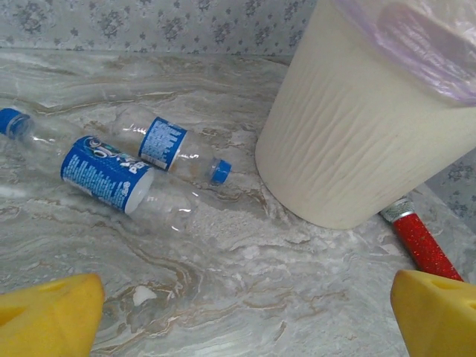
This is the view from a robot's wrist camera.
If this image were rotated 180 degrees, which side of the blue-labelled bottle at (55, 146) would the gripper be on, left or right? Left
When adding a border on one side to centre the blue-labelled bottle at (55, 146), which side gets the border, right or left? Left
